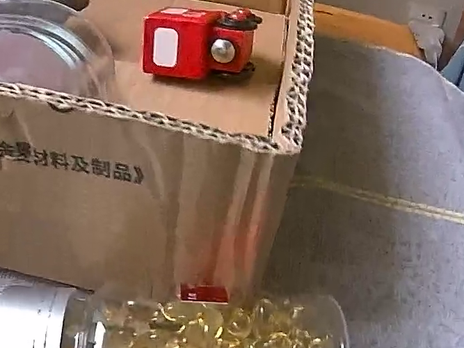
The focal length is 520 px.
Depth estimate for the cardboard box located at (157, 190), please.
131 mm
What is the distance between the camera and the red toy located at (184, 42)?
220 mm
